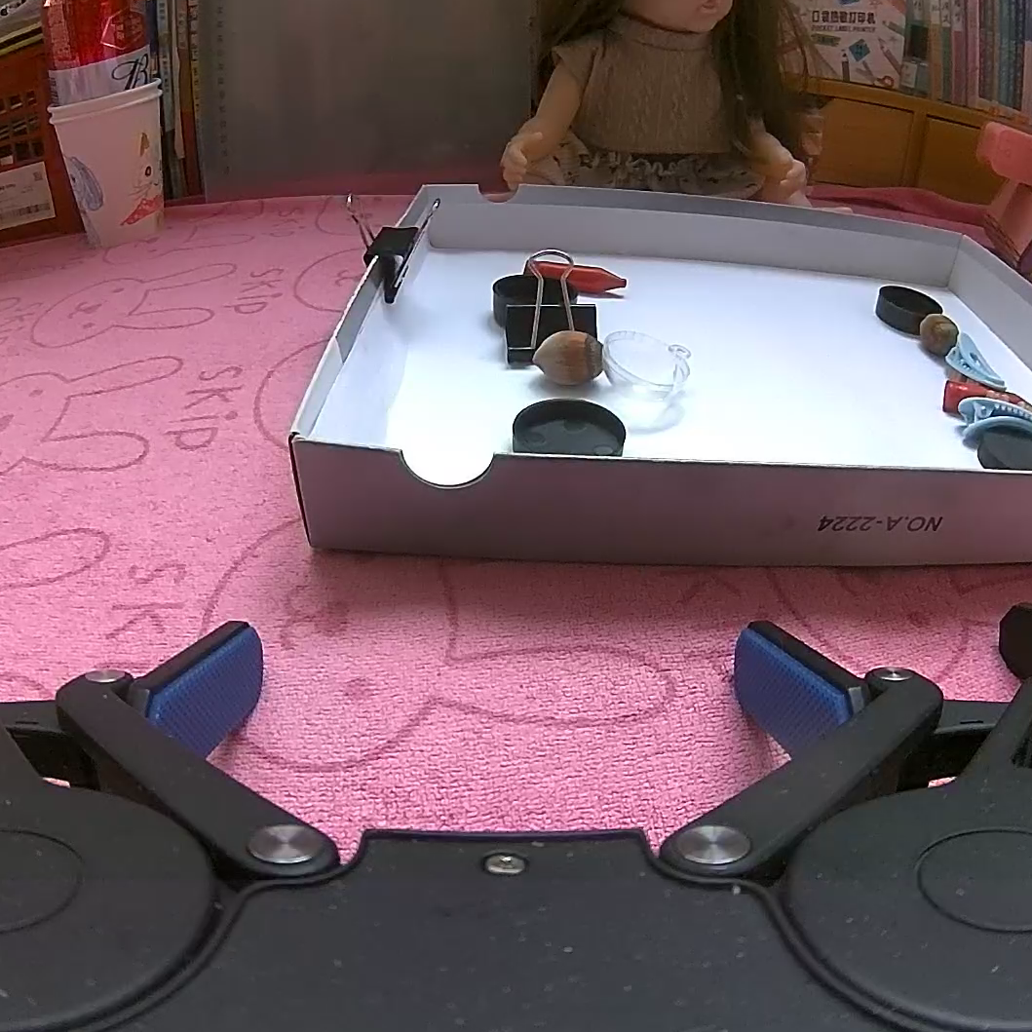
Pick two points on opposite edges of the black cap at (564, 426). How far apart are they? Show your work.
Physical size ≈ 3.5 cm
Edge pixels: (512, 424), (626, 429)
Apparent size = √((626 − 512)² + (429 − 424)²) = 114 px
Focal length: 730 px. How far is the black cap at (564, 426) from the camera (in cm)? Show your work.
Distance from the camera = focal length × physical size ÷ apparent size = 730 × 3.5 ÷ 114 = 22.4 cm
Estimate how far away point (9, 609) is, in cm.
16.3
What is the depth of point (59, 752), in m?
0.082
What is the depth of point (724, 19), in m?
0.370
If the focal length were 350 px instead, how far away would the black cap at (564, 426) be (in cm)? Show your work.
Distance from the camera = focal length × physical size ÷ apparent size = 350 × 3.5 ÷ 114 = 10.7 cm
